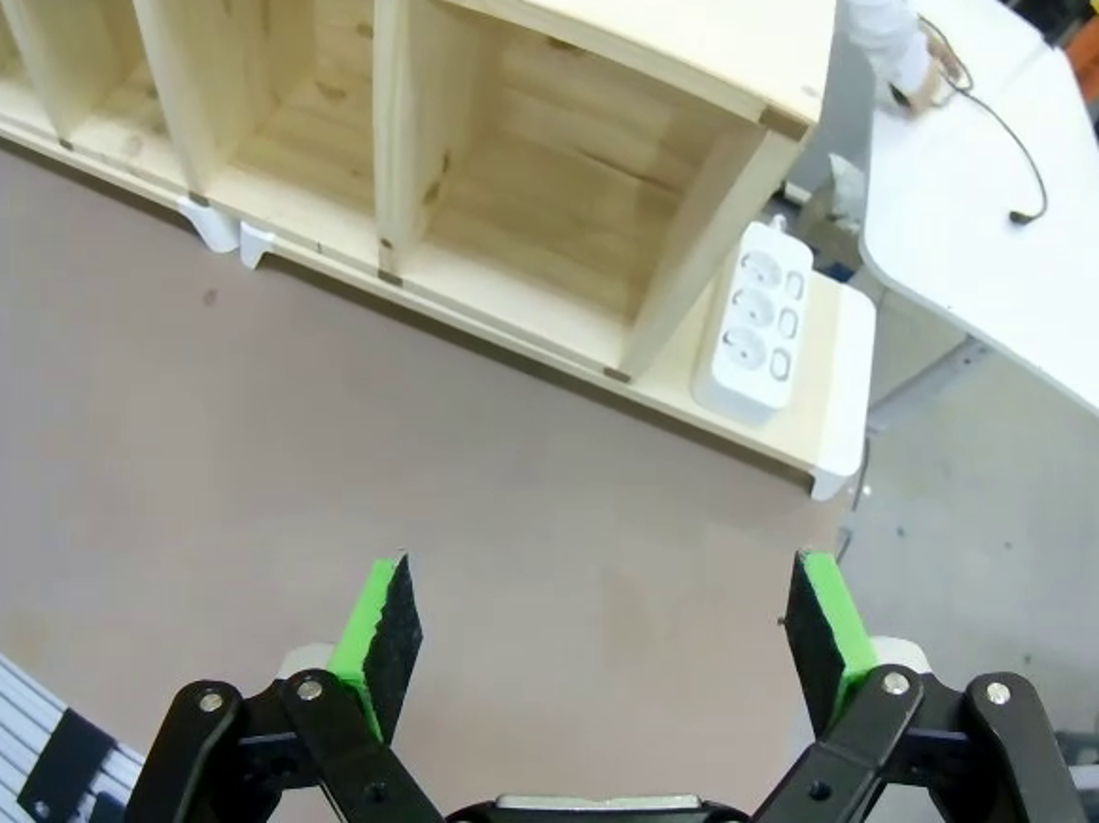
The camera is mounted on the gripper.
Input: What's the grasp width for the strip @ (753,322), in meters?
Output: My estimate is 0.078 m.
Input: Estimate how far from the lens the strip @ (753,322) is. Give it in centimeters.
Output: Depth: 53.8 cm.
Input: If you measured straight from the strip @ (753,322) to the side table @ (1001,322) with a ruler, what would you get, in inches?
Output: It comes to 18.3 in.
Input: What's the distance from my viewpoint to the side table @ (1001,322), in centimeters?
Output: 77.0 cm, roughly.
